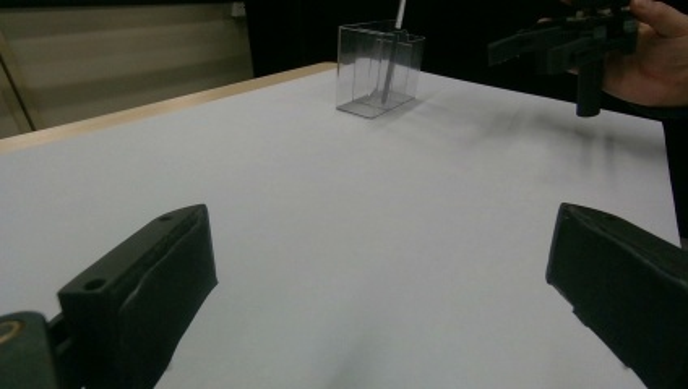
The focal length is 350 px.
### Tell me the distance between the camera and pixel (521, 185).
(1) 12.9in (2) 9.1in
(1)

### Estimate depth: the holder at (382, 68).
(1) 16.5in (2) 64.3in (3) 8.4in (4) 32.6in
(1)

### Would pixel (378, 132) be farther from the viewpoint than pixel (302, 156)?
(1) No (2) Yes
(2)

### What's the distance to pixel (602, 305) from the camera position?
(1) 4.8in (2) 3.1in
(2)

### How far off is pixel (122, 185) from whoever took this picture?
(1) 23.1in (2) 5.5in (3) 11.3in
(3)

